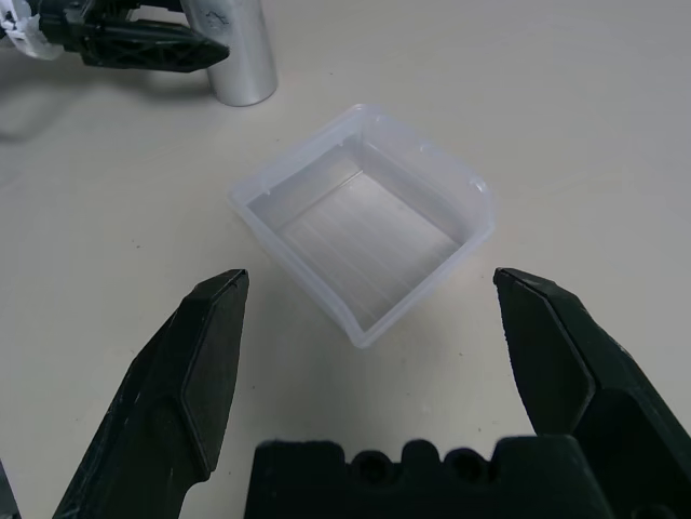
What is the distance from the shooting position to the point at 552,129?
291mm

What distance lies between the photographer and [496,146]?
28.7 centimetres

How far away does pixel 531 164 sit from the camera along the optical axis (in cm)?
27.5

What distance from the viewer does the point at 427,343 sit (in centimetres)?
21.4

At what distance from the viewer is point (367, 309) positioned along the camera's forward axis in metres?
0.226

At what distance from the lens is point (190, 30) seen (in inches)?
10.81

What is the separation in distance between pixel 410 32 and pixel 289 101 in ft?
0.431

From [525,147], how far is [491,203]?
6.2 cm

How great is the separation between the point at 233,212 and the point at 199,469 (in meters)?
0.204

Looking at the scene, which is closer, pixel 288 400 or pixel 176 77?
pixel 288 400

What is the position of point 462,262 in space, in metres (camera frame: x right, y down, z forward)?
(0.069, 0.003, 0.237)

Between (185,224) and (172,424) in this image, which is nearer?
(172,424)

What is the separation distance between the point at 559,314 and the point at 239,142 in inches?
10.56

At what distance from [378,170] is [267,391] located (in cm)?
15.3

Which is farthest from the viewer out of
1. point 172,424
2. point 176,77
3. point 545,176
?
point 176,77

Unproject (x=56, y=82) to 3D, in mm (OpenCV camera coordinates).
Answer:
(-252, -155, 376)

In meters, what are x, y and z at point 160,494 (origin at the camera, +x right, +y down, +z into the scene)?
(-0.032, 0.042, 0.075)

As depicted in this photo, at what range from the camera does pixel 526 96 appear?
0.312m

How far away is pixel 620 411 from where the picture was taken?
0.075 metres

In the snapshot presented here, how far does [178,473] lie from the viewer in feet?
0.268

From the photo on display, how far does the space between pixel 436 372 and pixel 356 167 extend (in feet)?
0.467

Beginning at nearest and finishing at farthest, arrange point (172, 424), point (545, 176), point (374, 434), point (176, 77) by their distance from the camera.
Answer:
point (172, 424), point (374, 434), point (545, 176), point (176, 77)
